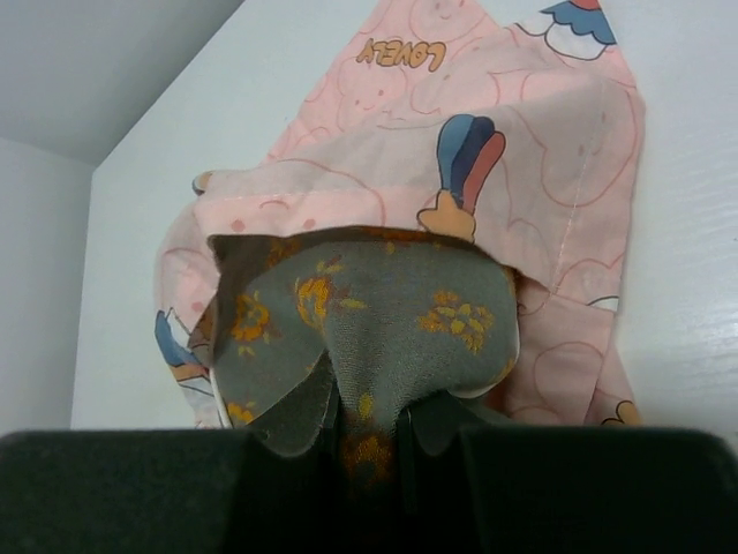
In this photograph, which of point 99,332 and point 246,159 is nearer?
point 246,159

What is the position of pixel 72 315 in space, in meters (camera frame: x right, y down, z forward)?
(-0.481, 0.057, 0.714)

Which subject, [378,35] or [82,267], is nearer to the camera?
[378,35]

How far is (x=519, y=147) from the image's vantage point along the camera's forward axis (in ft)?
0.594

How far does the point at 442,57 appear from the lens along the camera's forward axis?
0.881 feet

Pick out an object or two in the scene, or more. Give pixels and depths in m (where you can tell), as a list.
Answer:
- pillow [381,313]: 0.106 m
- pillowcase [381,151]

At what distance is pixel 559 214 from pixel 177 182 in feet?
1.514

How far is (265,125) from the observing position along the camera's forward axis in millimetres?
410

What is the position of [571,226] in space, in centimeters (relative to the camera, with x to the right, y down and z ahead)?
(8.2, -2.2, 18.9)

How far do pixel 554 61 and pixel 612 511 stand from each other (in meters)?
0.229

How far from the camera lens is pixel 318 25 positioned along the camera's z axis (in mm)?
380

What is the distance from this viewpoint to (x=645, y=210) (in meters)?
0.191

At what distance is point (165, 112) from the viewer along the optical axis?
587 mm

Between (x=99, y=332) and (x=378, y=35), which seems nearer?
(x=378, y=35)

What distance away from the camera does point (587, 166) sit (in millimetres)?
193

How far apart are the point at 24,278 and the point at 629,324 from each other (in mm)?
811

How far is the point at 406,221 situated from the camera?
5.19 inches

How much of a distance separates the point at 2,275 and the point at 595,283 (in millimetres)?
804
